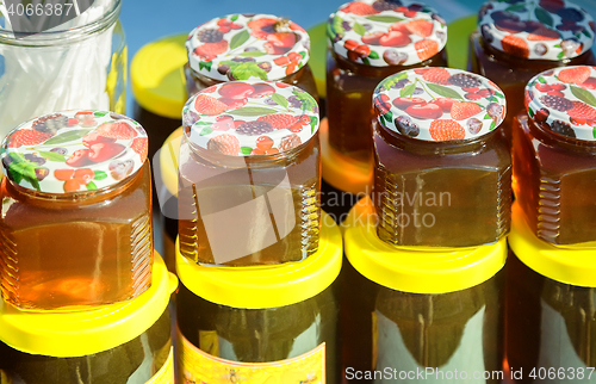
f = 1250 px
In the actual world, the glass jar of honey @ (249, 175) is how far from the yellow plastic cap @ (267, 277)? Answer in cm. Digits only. 5.8
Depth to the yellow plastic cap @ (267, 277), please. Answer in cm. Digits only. 61.9
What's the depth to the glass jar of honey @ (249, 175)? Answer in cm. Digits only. 59.0
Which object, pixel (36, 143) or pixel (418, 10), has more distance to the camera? pixel (418, 10)
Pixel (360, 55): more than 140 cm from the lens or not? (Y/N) N
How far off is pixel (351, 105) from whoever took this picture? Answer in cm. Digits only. 67.8
